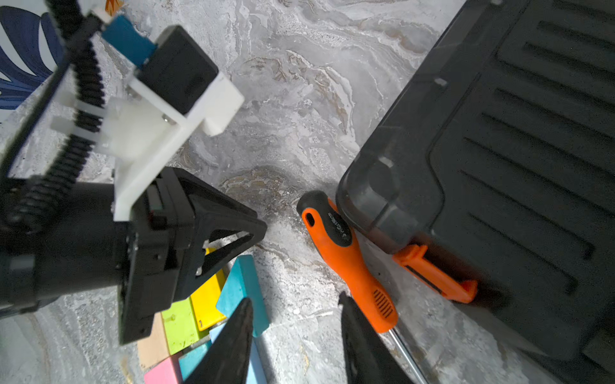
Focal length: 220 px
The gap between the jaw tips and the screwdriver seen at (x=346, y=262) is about 0.071m.
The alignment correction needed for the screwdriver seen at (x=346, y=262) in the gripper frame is 0.035m right and 0.028m down.
